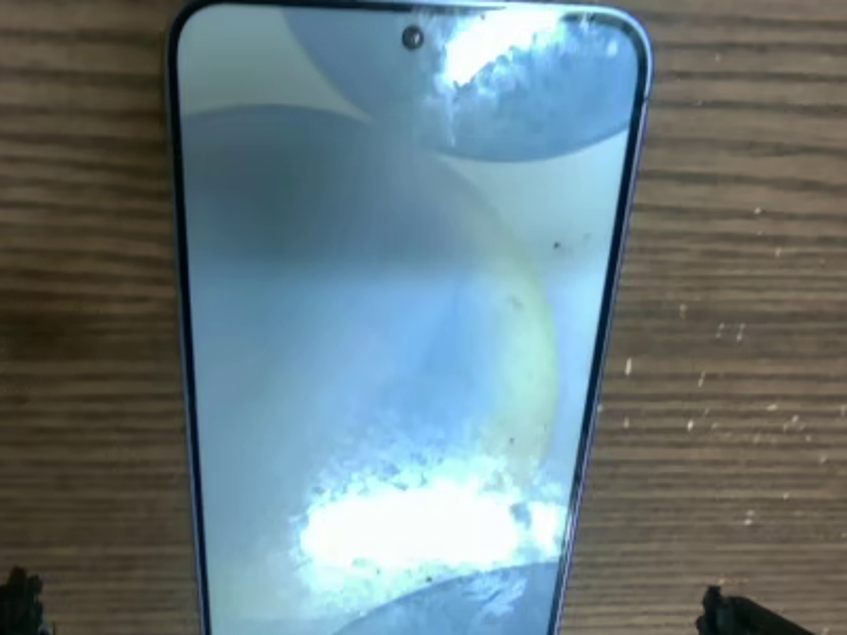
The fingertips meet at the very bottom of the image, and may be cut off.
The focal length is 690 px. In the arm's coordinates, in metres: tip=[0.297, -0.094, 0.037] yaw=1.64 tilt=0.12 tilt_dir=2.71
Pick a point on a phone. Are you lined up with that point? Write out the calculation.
Phone: pixel (407, 134)
Where the gripper would land: (362, 486)
Gap right in the picture: about 0.006 m
Gap up in the picture: about 0.064 m
Picture right, in the arm's axes = (cos(yaw), sin(yaw)) = (cos(1.64), sin(1.64)) = (-0.069, 0.998)
Picture up, in the arm's axes = (-sin(yaw), cos(yaw)) = (-0.998, -0.069)
Move = gap right * picture right + gap up * picture up = 0.006 * (-0.069, 0.998) + 0.064 * (-0.998, -0.069) = (-0.064, 0.002) m
Target = tip + move = (0.297, -0.094) + (-0.064, 0.002) = (0.233, -0.092) m
Length of the move = sqrt((-0.064)^2 + 0.002^2) = 0.064 m
Lined up (within 0.02 m)? 0.064 >= 0.02, so no
